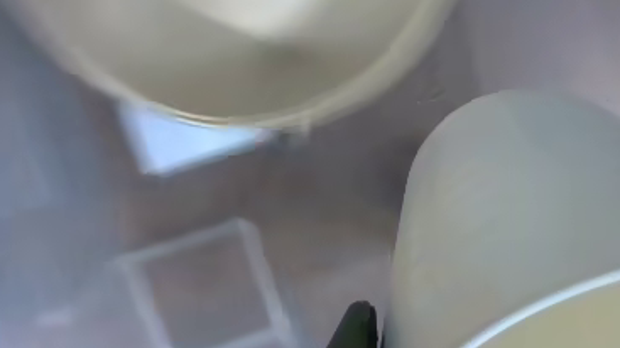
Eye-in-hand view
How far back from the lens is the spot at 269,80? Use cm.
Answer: 28.4 cm
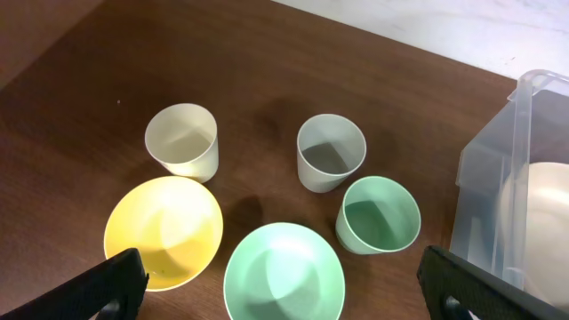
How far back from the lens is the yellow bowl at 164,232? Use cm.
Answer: 34.5 cm
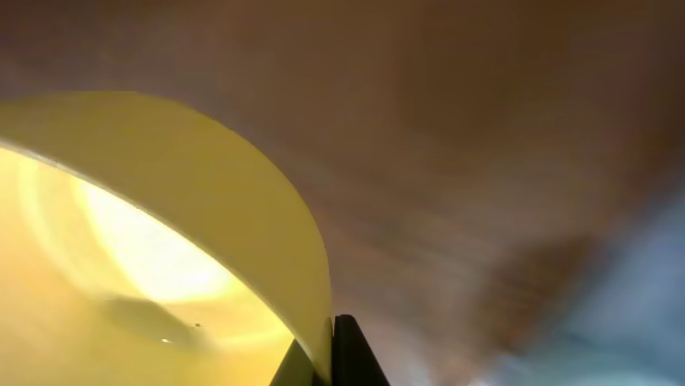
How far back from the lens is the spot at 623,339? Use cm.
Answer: 27.3 cm
